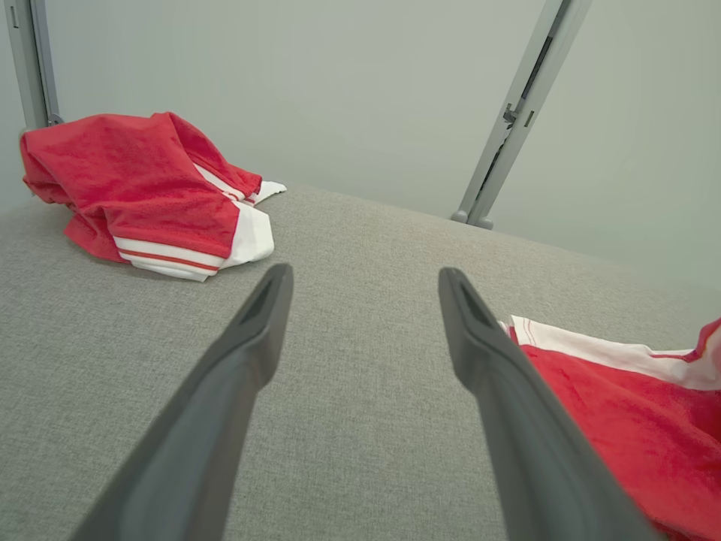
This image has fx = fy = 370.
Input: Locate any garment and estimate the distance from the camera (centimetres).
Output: (624, 436), 26.1 centimetres
